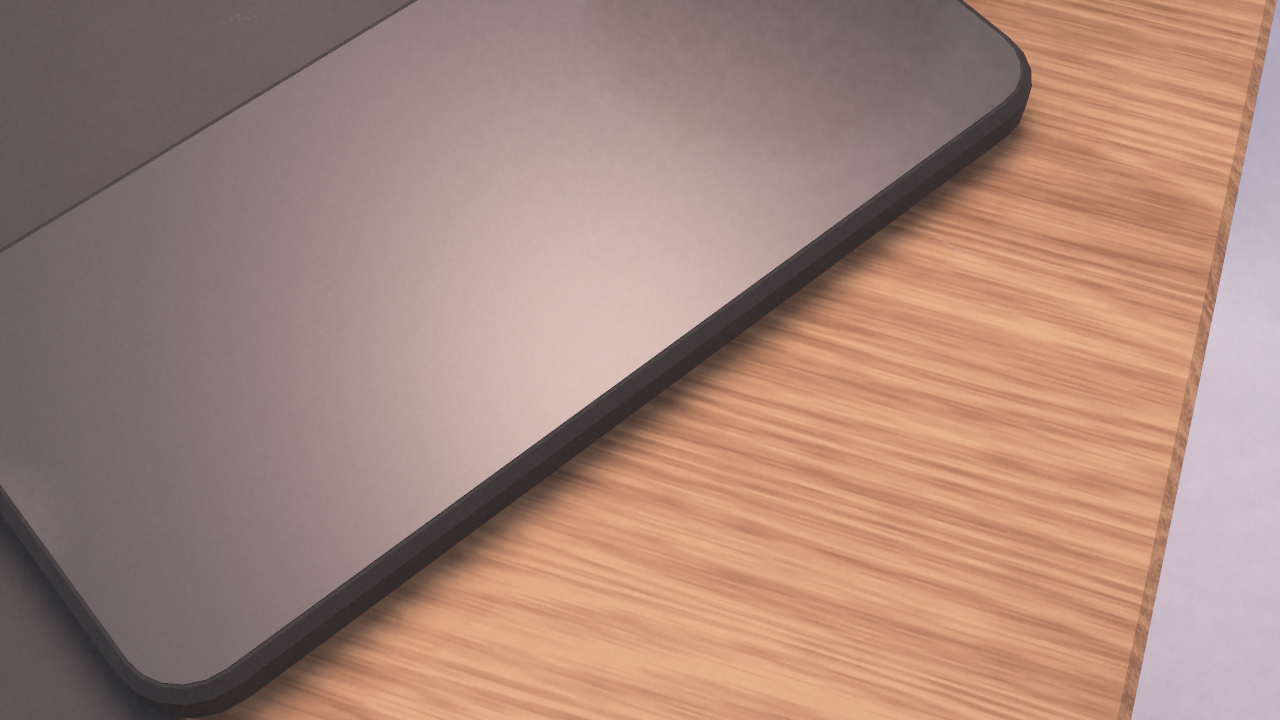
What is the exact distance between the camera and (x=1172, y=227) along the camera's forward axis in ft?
0.823

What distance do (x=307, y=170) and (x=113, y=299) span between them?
3.3 cm

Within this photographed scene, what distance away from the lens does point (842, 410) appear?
0.773 ft

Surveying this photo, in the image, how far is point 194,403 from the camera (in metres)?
0.227

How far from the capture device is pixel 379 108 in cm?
25.2

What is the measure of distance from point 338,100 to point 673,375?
0.067 m

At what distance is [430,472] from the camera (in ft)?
0.727

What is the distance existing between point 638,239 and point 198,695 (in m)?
0.085

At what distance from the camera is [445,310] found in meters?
0.234

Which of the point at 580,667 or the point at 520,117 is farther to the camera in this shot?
the point at 520,117

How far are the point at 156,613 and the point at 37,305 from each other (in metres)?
0.051

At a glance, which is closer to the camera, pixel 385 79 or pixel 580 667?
pixel 580 667

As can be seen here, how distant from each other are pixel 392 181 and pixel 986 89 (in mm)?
88

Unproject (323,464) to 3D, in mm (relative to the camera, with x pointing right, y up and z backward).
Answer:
(-41, -14, -222)

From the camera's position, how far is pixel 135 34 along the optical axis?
0.887 ft

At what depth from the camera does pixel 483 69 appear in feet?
0.839

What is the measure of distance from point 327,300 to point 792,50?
7.9 cm

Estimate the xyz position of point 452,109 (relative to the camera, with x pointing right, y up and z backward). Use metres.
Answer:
(-0.028, 0.037, -0.252)

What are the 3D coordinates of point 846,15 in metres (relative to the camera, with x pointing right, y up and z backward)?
(0.032, 0.053, -0.261)

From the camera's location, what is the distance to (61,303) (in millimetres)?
235
